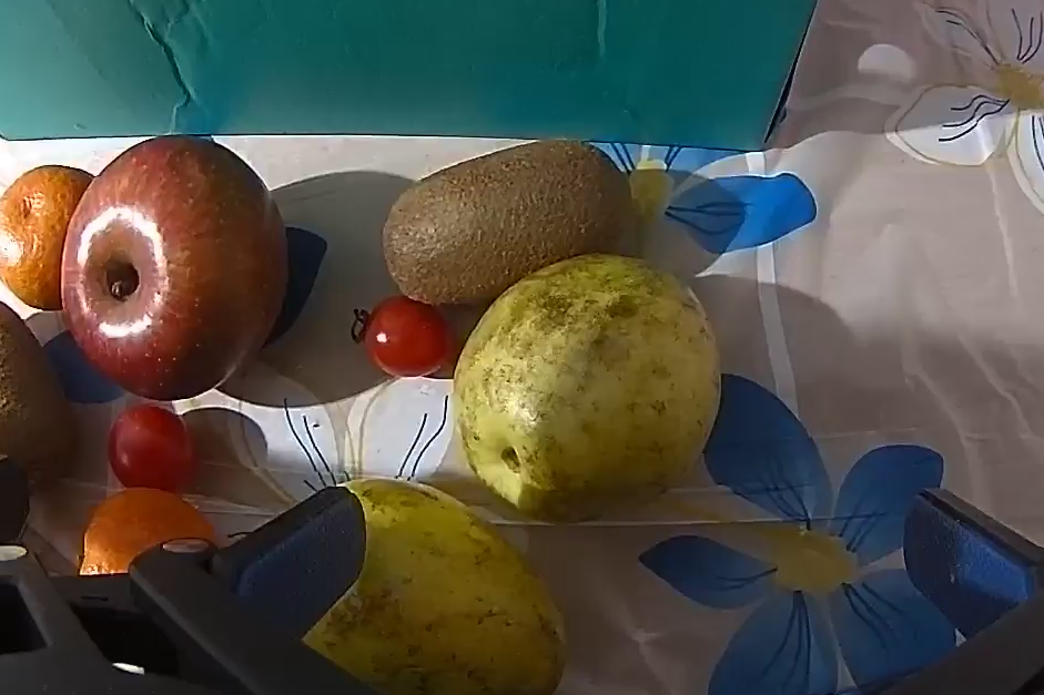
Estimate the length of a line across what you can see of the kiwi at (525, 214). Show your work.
Physical span ~ 6.5 cm
Endpoints: (385, 261), (627, 180)
Apparent span = sqrt((627 - 385)**2 + (261 - 180)**2) = 255 px
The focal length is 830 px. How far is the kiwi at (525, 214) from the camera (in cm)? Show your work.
Depth = focal length * physical span / apparent span = 830 * 6.5 / 255 = 21.2 cm
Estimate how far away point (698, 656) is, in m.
0.199
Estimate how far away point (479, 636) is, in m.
0.153
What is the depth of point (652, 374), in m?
0.168
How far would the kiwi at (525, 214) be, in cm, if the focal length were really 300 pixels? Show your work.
Depth = focal length * physical span / apparent span = 300 * 6.5 / 255 = 7.6 cm
